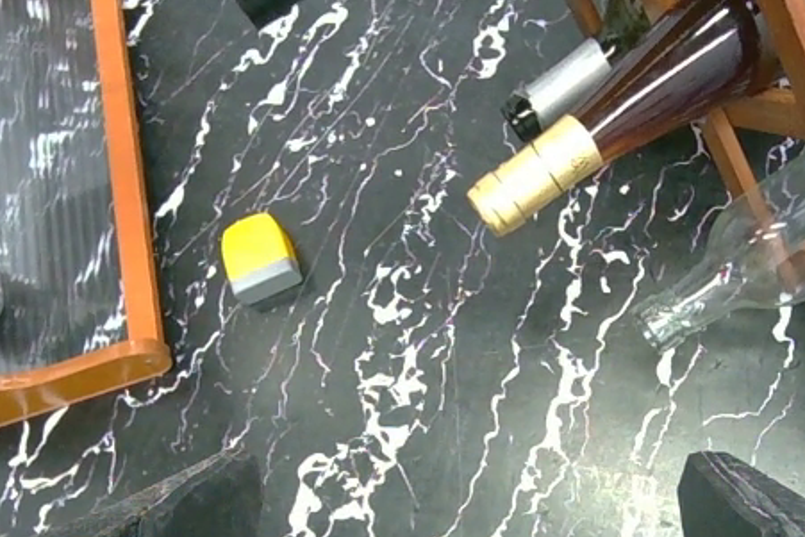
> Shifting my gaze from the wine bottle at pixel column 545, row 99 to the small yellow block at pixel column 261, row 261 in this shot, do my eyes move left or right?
left
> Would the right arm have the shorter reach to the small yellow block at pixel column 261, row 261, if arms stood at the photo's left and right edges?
no
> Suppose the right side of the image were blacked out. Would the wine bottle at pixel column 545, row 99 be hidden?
yes
